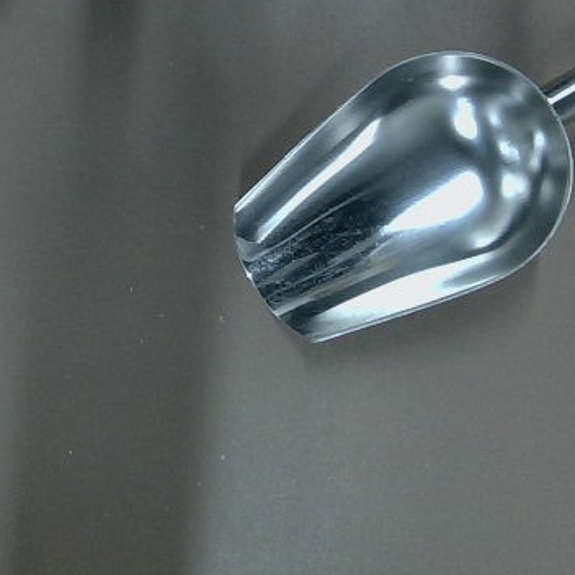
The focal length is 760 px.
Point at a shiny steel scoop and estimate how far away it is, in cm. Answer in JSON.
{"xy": [432, 185], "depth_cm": 31.7}
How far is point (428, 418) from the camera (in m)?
0.34
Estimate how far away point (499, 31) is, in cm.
34.3
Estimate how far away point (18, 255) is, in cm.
34.8
